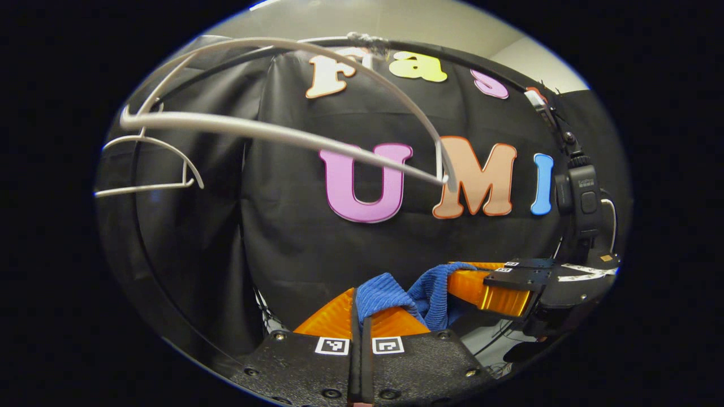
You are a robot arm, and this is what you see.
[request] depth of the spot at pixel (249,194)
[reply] About 0.625 m.
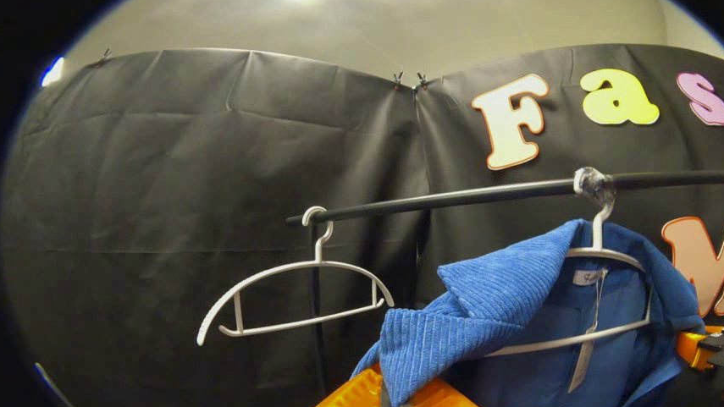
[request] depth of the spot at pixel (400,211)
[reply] About 0.315 m.
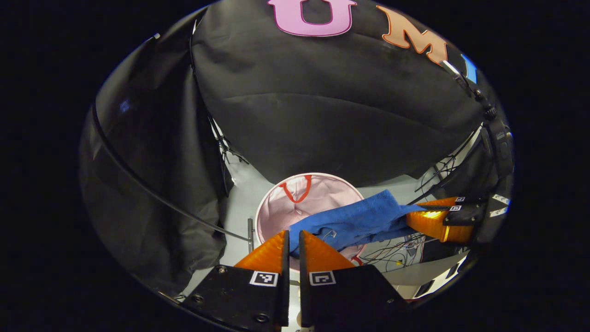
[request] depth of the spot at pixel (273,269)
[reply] About 0.073 m.
